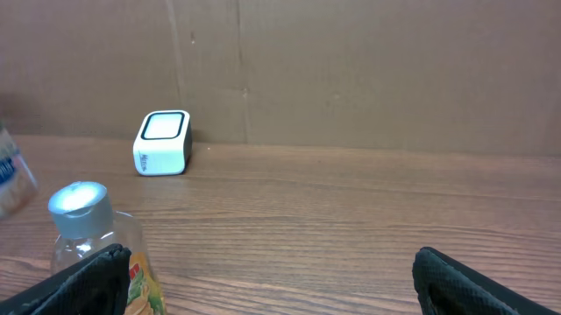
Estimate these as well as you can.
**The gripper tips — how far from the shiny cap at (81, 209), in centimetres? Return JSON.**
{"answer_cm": 14.5}

